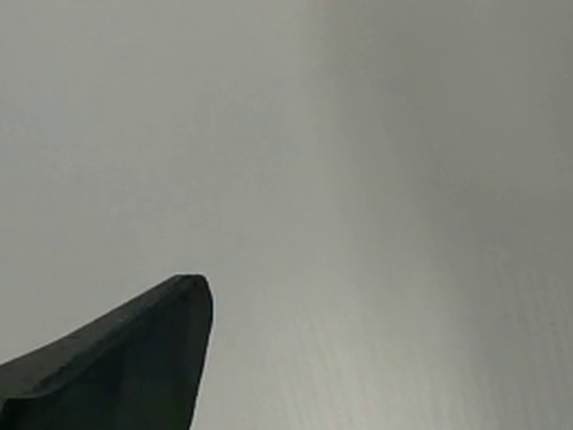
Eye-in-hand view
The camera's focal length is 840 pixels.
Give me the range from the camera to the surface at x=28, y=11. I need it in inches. 15.4 in
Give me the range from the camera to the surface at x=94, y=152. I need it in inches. 14.9 in
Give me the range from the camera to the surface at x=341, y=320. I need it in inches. 13.2 in
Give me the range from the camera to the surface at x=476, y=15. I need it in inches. 12.4 in
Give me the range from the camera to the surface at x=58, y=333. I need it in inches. 15.2 in
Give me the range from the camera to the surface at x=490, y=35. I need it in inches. 12.3 in
